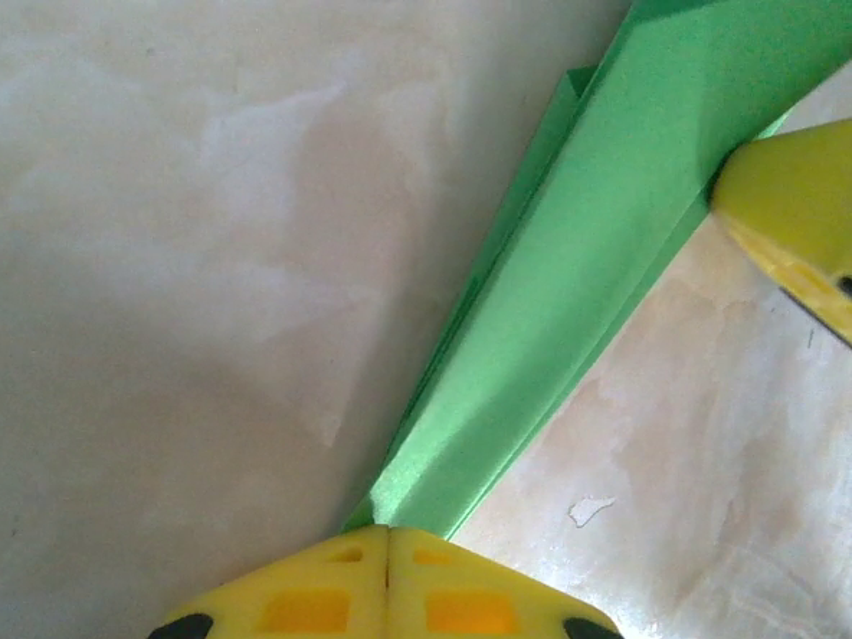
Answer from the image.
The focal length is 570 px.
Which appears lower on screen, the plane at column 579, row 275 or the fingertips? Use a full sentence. The fingertips are lower in the shot.
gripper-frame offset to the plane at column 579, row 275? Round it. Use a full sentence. The TCP reaches the plane at column 579, row 275 after a tool-frame translation of 4 cm right, 4 cm up and 3 cm forward.
